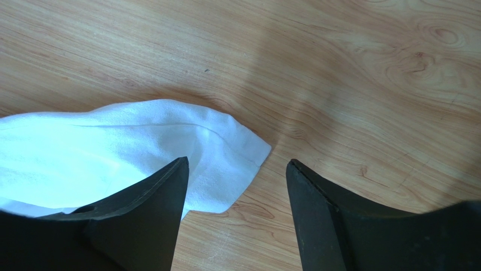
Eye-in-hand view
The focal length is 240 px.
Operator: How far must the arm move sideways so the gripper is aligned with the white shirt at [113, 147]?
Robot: Left by 0.089m
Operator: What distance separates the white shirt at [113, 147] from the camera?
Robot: 0.174m
